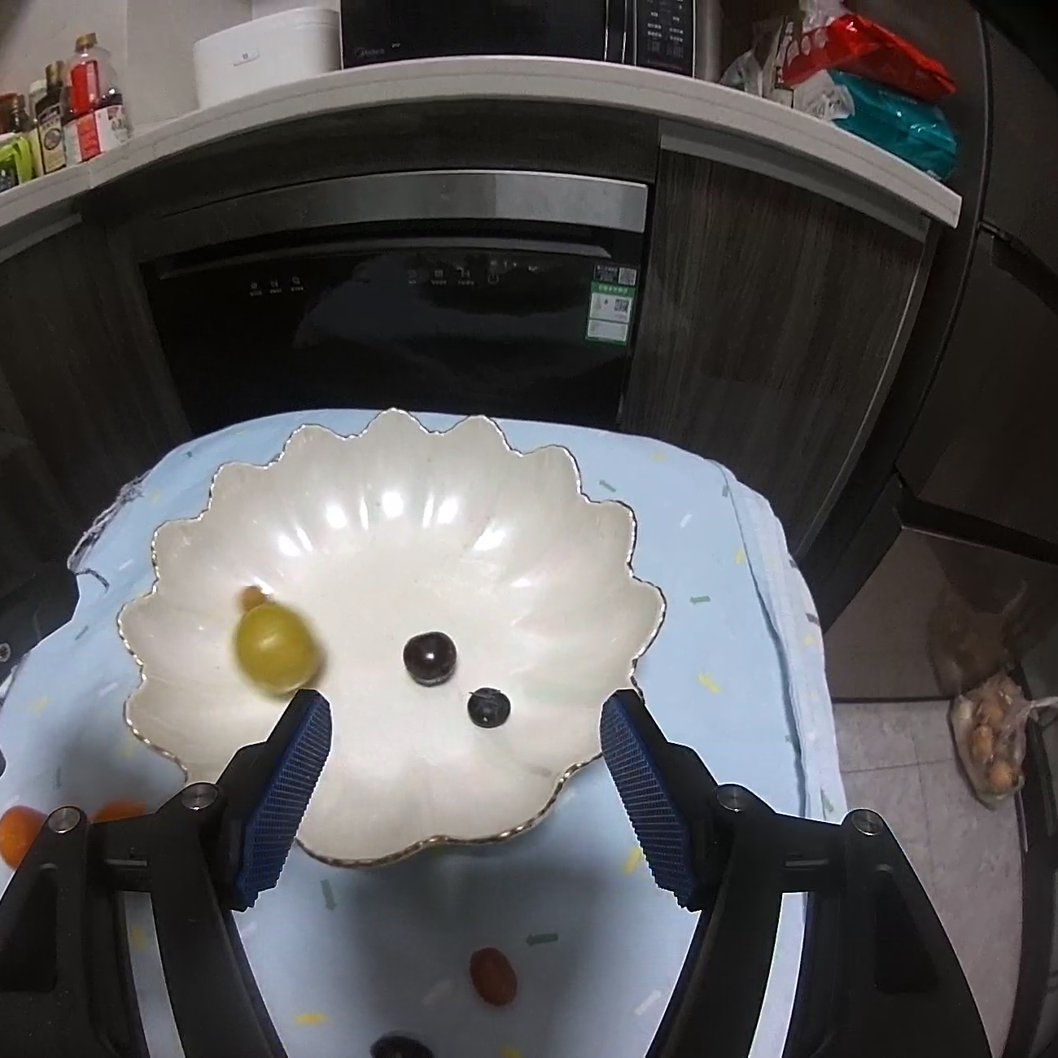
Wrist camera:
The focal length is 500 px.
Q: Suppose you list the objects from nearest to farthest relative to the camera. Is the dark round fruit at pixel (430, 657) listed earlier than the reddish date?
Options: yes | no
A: no
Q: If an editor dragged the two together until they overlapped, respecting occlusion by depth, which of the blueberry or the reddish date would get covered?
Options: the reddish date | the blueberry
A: the blueberry
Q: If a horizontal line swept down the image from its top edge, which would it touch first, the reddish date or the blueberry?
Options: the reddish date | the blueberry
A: the blueberry
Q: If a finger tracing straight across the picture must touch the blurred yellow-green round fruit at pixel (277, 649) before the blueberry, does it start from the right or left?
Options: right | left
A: left
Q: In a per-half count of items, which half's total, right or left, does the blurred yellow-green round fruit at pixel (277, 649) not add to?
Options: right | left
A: right
